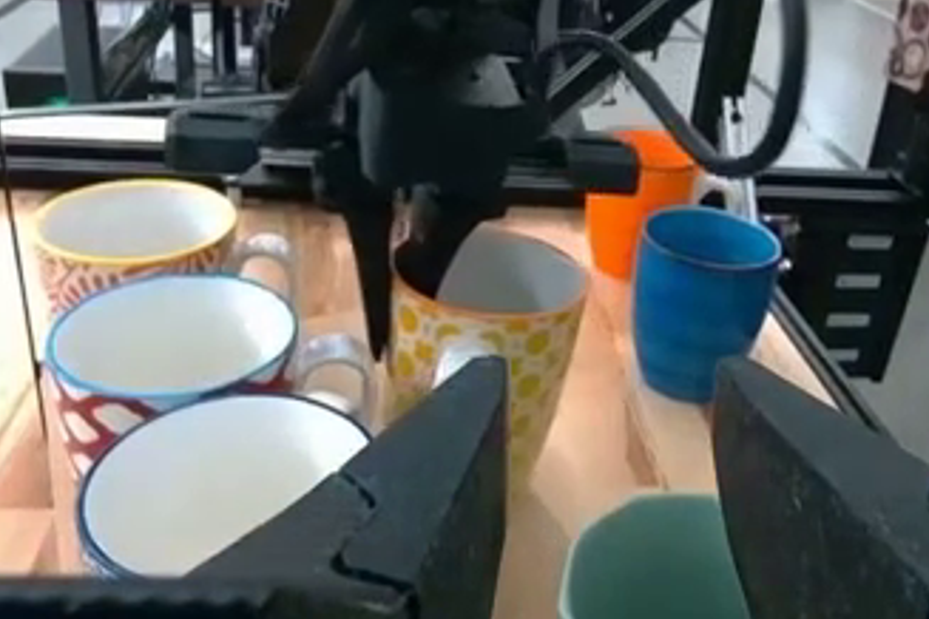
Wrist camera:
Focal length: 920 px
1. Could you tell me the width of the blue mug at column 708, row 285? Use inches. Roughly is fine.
Somewhere near 3 in.
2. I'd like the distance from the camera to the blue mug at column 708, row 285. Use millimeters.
Close to 538 mm.
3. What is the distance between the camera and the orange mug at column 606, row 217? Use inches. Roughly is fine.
Its depth is about 28 in.
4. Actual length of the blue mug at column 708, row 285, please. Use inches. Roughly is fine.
Estimated 5 in.
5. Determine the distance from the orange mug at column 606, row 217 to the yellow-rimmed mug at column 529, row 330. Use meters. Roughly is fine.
~0.34 m
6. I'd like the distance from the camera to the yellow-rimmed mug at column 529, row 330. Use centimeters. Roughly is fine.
The camera is 37 cm from the yellow-rimmed mug at column 529, row 330.
